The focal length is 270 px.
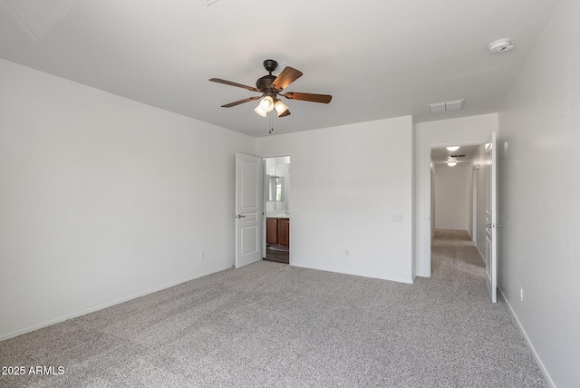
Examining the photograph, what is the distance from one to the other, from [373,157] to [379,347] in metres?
2.83

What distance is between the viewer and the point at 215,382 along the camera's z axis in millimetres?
1871

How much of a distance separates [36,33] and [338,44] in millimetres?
2252

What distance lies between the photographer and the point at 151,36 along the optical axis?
202 cm

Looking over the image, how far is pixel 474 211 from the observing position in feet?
24.3

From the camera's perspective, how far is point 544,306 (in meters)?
1.97

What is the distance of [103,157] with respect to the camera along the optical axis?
309cm

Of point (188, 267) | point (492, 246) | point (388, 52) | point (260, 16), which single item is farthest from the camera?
point (188, 267)

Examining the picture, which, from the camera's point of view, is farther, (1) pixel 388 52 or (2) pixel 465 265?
(2) pixel 465 265

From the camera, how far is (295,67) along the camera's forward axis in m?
2.49

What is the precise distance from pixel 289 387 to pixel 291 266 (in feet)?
10.3

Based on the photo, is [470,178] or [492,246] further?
[470,178]

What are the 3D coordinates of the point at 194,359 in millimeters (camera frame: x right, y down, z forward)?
(-757, 1309, 2133)

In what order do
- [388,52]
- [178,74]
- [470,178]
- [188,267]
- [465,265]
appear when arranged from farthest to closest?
[470,178] > [465,265] > [188,267] > [178,74] > [388,52]

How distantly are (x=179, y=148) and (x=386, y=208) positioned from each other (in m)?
3.26

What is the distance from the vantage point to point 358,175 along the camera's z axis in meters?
4.44

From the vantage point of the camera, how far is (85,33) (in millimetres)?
1987

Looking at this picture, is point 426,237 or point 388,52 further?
point 426,237

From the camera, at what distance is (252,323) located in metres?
2.73

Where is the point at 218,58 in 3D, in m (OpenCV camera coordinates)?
(-0.62, -1.17, 2.33)

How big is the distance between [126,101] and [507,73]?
4195mm

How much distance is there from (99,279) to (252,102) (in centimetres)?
273

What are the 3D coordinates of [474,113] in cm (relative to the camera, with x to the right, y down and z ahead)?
(265, -115, 387)
